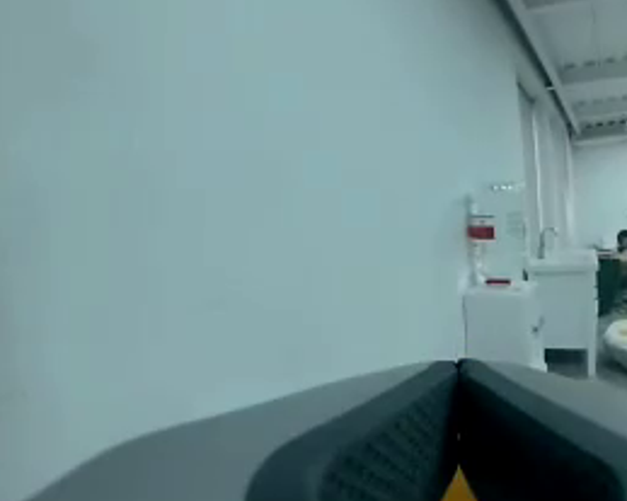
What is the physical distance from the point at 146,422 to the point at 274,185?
0.494 metres

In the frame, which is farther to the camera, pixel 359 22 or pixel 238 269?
pixel 359 22

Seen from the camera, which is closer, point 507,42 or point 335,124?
point 335,124

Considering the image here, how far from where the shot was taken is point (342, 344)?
93.2 cm

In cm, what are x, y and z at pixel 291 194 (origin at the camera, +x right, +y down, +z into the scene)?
(-5.0, -12.1, 83.3)

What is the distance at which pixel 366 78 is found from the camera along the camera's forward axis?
100.4 centimetres

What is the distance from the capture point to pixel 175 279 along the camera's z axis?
0.658m

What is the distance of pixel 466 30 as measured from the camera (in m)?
1.524

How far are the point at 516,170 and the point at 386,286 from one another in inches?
59.38

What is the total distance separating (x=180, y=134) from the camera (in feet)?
2.143

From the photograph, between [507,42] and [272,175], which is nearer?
[272,175]

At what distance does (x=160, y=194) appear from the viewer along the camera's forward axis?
2.087 ft

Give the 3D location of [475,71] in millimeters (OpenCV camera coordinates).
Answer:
(778, -911, 1581)

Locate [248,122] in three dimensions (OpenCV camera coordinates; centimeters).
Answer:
(-14.2, -25.4, 75.0)

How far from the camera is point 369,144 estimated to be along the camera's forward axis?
101.9cm

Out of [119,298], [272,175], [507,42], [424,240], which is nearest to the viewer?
[119,298]

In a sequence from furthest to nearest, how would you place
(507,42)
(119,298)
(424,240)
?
(507,42), (424,240), (119,298)

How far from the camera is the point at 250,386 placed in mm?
751

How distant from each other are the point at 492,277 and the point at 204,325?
1294mm

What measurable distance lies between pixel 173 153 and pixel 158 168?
36 mm

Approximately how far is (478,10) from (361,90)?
54.00 inches

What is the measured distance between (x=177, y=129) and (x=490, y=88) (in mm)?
1744

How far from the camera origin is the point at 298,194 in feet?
2.775
